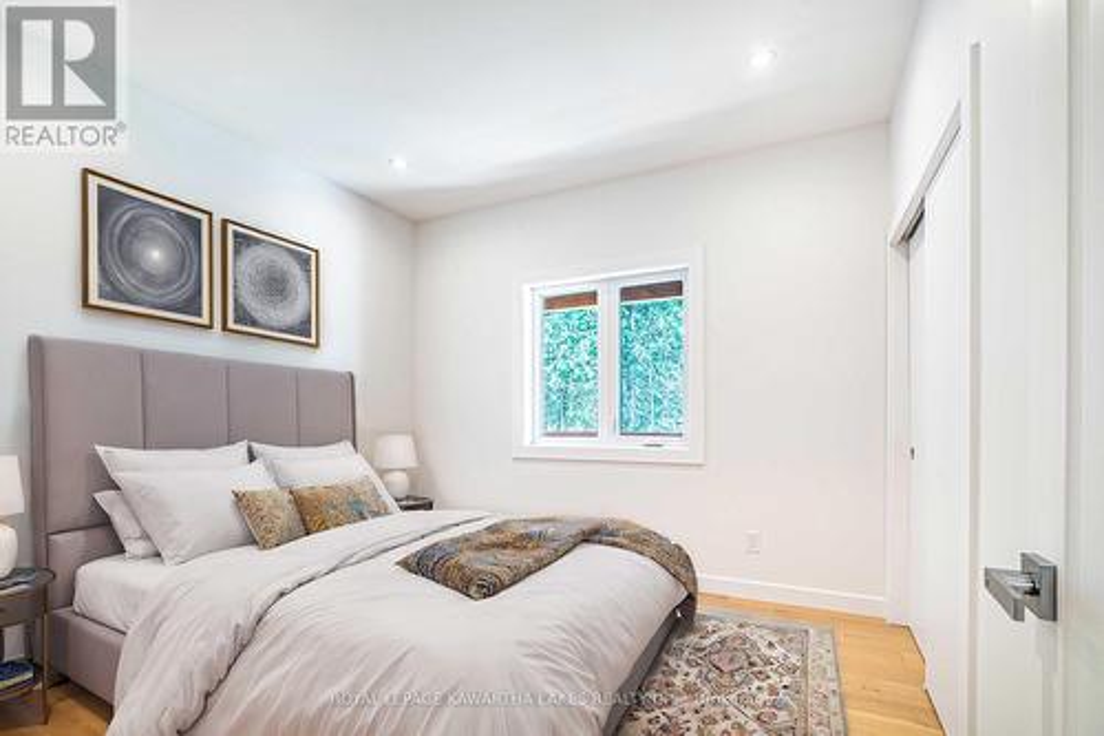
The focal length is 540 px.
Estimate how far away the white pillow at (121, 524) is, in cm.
233.2
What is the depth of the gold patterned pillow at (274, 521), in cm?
237.9
